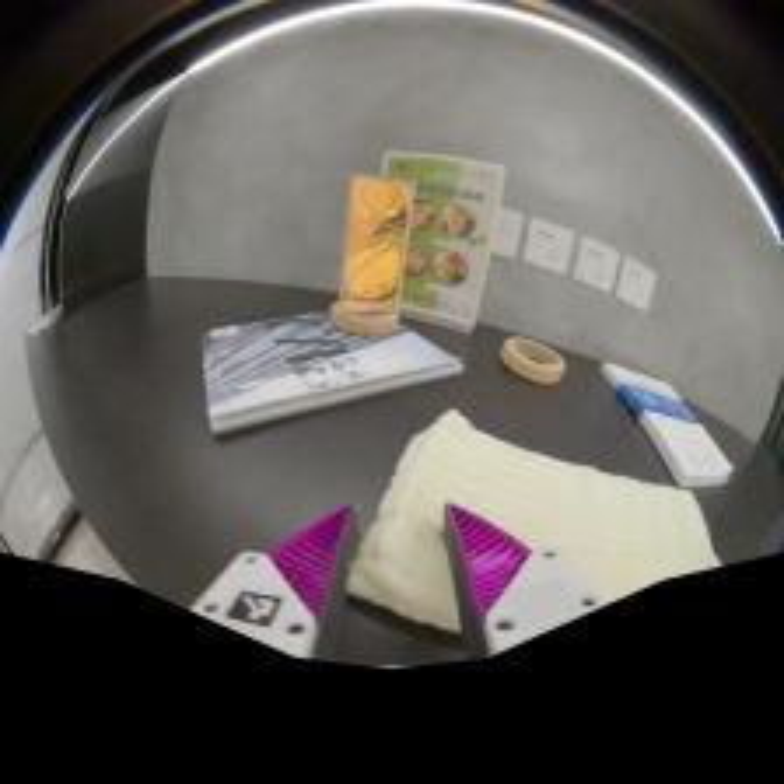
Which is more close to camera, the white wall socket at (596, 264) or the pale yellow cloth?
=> the pale yellow cloth
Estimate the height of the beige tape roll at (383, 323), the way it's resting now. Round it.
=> 4cm
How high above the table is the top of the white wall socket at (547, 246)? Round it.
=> 23cm
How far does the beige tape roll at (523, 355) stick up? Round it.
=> 3cm
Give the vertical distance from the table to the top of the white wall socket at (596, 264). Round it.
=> 23cm
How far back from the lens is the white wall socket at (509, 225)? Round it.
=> 47cm
